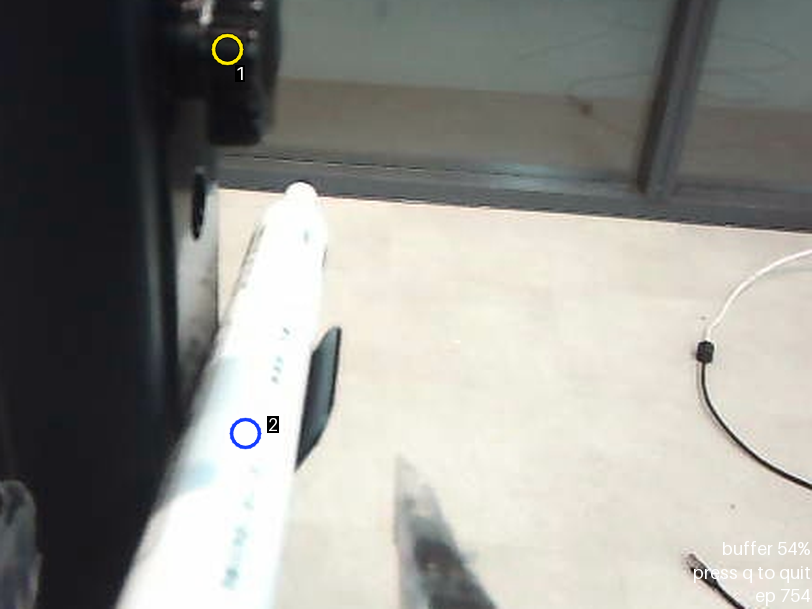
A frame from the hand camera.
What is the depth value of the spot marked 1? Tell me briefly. Roughly 3.5 inches.
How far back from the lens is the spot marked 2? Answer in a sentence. I'd say 4.0 inches.
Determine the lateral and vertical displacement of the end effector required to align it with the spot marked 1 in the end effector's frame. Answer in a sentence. Correction is 0.1 inches to the right and 1.9 inches up.
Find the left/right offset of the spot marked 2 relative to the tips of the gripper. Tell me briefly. Estimate: 0.1 inches to the right.
